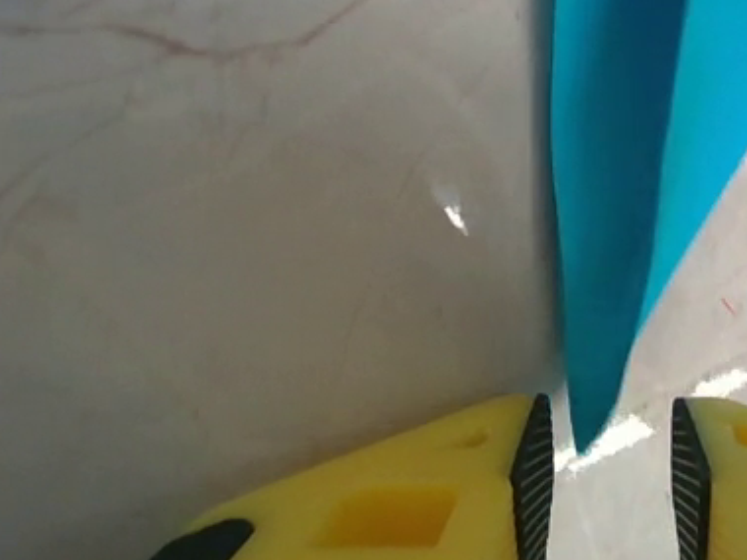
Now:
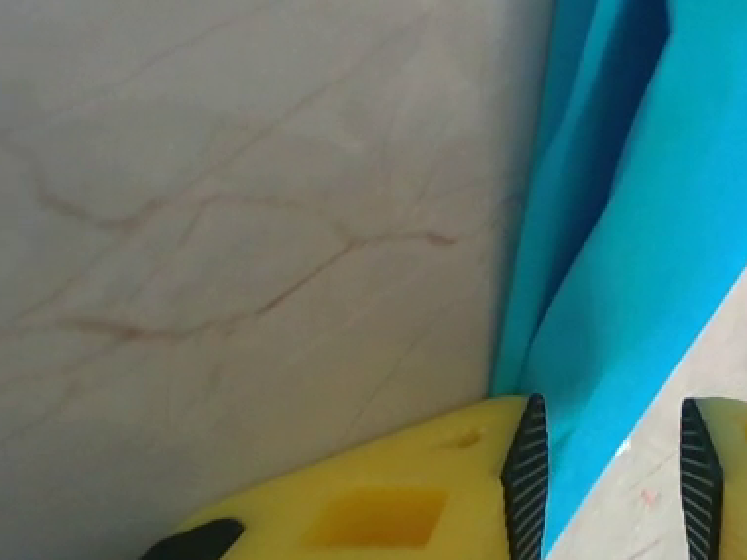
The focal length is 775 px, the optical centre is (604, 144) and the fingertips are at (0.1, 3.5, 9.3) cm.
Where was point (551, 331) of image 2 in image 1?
[600, 123]
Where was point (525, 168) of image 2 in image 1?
out of view
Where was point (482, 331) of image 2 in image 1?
[526, 100]
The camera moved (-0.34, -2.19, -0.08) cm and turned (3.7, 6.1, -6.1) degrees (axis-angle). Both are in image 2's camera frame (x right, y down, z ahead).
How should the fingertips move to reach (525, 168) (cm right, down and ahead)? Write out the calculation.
Same point in image 1: out of view, so can't triangulate
Depth by eye ≈ 8.3 cm
Right of the camera = (x - centre x) · depth / focal length = (525 - 604) · 8.3 / 775 = -0.8 cm
Down from the camera = (y - centre y) · depth / focal length = (168 - 144) · 8.3 / 775 = 0.3 cm
From the fingertips = (right, down, depth) - fingertips = (-0.8, 0.3, 8.3) - (0.1, 3.5, 9.3) = (-0.9, -3.2, -1.0) cm
Between the fingers? no
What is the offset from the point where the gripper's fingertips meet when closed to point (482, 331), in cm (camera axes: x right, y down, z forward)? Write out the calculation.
Same point in image 1: (526, 100)
Lens distortion: small
Corrected for the turn = (526, 100) rotated by (-3.7, -6.1, 6.1) degrees = (444, 137)
Shift in y = 137 - 331 = -194 px
Pixels from centre = 137 - 144 = -7 px
Depth = (focal length · move down - pixels from centre · move ahead) / shift = (775 · (-2.19) - (-7) · (-0.08)) / (-194) = (-1697.25 - 0.56) / (-194) = -1697.81 / (-194) = 8.8 cm
Right of the camera = (x - centre x) · depth / focal length = (482 - 604) · 8.8 / 775 = -1.4 cm
Down from the camera = (y - centre y) · depth / focal length = (331 - 144) · 8.8 / 775 = 2.1 cm
From the fingertips = (right, down, depth) - fingertips = (-1.4, 2.1, 8.8) - (0.1, 3.5, 9.3) = (-1.5, -1.4, -0.5) cm
Between the fingers? maybe
